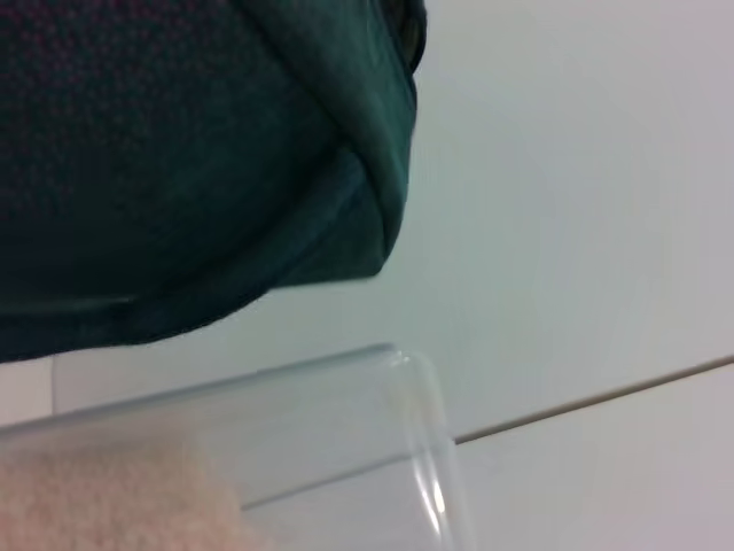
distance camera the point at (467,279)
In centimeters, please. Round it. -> Maybe 38 cm.
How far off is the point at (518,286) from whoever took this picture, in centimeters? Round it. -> Maybe 37 cm.
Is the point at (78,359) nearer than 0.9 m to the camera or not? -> Yes
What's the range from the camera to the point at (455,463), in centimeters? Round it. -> 34 cm.
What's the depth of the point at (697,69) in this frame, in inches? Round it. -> It's about 15 in away.
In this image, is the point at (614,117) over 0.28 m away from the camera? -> Yes
